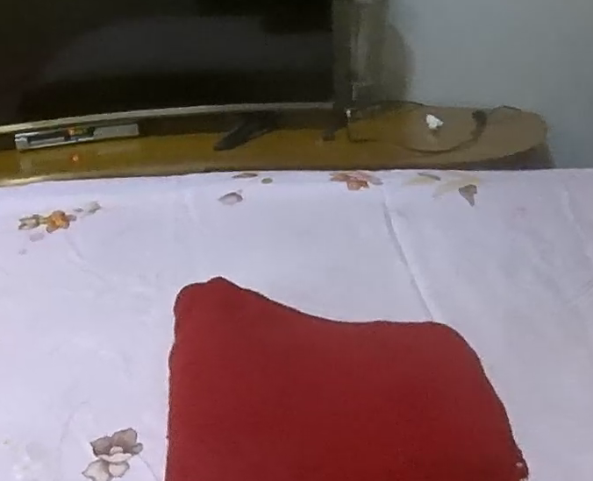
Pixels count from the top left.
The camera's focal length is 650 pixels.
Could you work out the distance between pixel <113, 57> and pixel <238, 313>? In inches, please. 35.4 inches
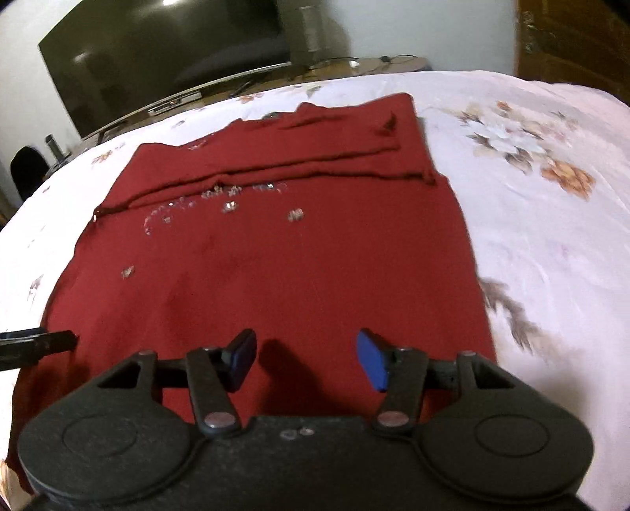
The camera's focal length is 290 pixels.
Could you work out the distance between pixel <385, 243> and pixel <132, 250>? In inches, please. 9.3 inches
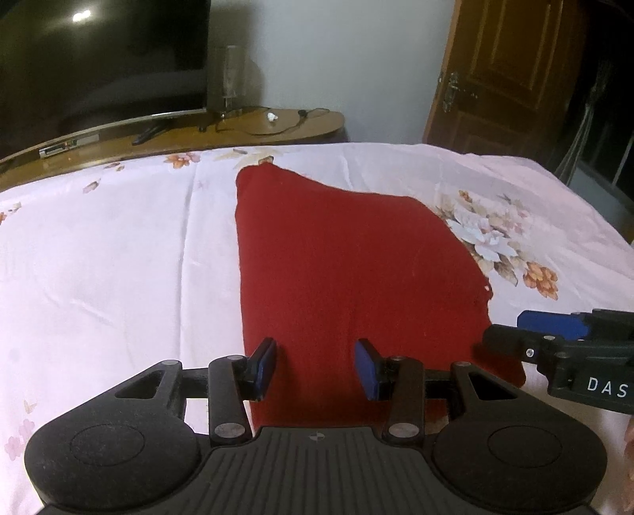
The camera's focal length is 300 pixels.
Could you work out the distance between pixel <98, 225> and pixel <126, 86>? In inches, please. 26.4 inches
